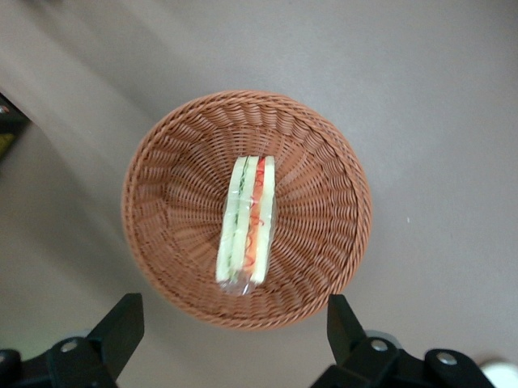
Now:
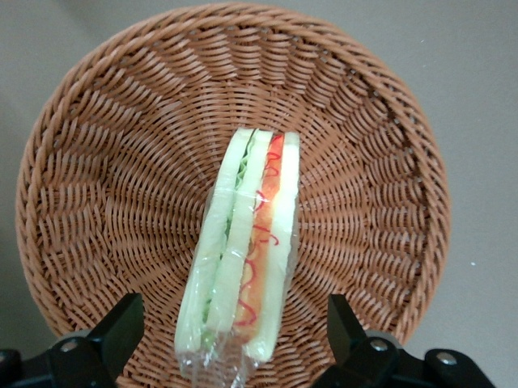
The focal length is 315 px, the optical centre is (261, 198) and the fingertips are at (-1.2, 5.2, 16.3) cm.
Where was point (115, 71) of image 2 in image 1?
[164, 138]
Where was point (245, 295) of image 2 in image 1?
[247, 252]
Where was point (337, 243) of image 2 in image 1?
[311, 218]
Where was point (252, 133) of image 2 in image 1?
[246, 160]
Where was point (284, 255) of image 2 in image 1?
[267, 230]
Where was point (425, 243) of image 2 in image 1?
[358, 213]
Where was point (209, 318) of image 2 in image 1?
[231, 264]
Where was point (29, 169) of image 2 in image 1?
[126, 198]
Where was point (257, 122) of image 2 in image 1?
[249, 150]
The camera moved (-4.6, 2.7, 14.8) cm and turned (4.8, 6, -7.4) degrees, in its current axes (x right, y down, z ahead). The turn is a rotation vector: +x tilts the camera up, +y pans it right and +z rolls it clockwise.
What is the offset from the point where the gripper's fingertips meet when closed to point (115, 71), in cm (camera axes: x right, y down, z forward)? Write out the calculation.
Match in image 1: (164, 138)
Lens distortion: small
With the camera's turn undone = (164, 138) rotated by (-4.8, -6, 7.4) degrees = (135, 149)
Shift in y = 149 - 71 = 78 px
Pixels from centre = 149 - 198 = -49 px
Depth = (focal length * move down - pixels from centre * move ahead) / shift = (315 * 2.7 - (-49) * 14.8) / 78 = (850.5 - (-725.2)) / 78 = 1575.7 / 78 = 20.2 cm
Right of the camera = (x - centre x) * depth / focal length = (115 - 261) * 20.2 / 315 = -9.4 cm
Down from the camera = (y - centre y) * depth / focal length = (71 - 198) * 20.2 / 315 = -8.1 cm
Offset = (right, down, depth) - fingertips = (-9.4, -8.1, 20.2) - (-1.2, 5.2, 16.3) = (-8.2, -13.3, 3.9) cm
Between the fingers? no
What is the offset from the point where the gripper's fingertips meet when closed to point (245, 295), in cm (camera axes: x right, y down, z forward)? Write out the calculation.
Match in image 1: (247, 252)
Lens distortion: small
With the camera's turn undone = (247, 252) rotated by (-4.8, -6, 7.4) degrees = (204, 276)
Shift in x = 204 - 245 = -41 px
Pixels from centre = 204 - 261 = -57 px
Depth = (focal length * move right - pixels from centre * move ahead) / shift = (315 * (-4.6) - (-57) * 14.8) / (-41) = (-1449 - (-843.6)) / (-41) = -605.4 / (-41) = 14.8 cm
Right of the camera = (x - centre x) * depth / focal length = (245 - 261) * 14.8 / 315 = -0.8 cm
Down from the camera = (y - centre y) * depth / focal length = (295 - 198) * 14.8 / 315 = 4.6 cm
Offset = (right, down, depth) - fingertips = (-0.8, 4.6, 14.8) - (-1.2, 5.2, 16.3) = (0.4, -0.6, -1.5) cm
Between the fingers? yes
